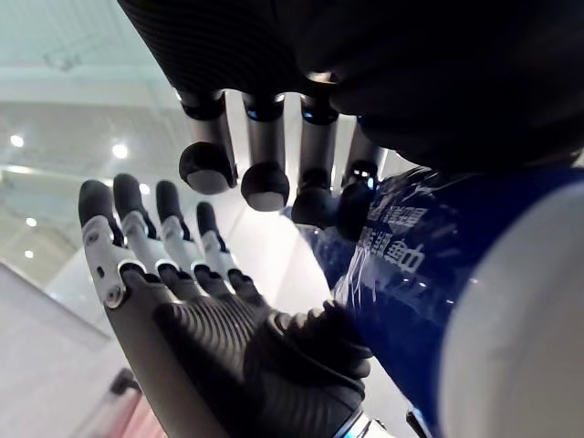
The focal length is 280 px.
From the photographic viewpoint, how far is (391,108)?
6.3cm

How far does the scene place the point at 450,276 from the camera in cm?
6.5

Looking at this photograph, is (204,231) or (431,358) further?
(204,231)

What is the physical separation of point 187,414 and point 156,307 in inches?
1.77

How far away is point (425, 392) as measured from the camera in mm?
76

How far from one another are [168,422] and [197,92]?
0.12m

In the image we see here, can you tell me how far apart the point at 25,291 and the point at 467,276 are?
31.96 inches

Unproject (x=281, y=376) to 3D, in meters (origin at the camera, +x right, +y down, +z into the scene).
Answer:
(-0.008, 0.065, 0.120)

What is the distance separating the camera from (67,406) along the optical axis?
630 millimetres

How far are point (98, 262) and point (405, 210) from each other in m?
0.15

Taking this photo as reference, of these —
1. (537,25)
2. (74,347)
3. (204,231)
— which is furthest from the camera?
(74,347)

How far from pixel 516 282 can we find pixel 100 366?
36.69 inches

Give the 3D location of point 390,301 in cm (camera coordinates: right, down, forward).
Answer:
(2.8, 2.3, 8.5)

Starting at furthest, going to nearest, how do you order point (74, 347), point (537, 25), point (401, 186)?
point (74, 347), point (401, 186), point (537, 25)

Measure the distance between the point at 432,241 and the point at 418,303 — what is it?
0.02 m

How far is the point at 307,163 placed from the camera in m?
0.12

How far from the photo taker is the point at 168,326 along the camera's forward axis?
11.6 centimetres

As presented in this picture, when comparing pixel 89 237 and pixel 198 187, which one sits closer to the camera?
pixel 198 187

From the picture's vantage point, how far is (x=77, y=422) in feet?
2.11

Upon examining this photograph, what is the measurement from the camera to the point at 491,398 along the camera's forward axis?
0.06 m

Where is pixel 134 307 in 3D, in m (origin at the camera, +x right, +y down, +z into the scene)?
(-0.074, 0.036, 0.123)

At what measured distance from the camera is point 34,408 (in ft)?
1.85

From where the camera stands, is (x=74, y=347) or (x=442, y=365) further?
(x=74, y=347)
